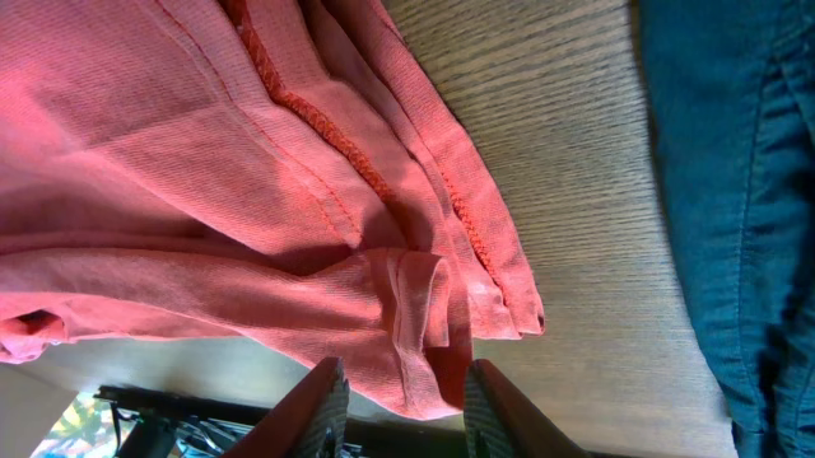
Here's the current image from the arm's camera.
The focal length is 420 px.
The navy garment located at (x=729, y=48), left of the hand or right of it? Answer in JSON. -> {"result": "right"}
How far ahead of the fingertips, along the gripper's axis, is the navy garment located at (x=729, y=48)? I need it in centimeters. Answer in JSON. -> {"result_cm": 1.0}
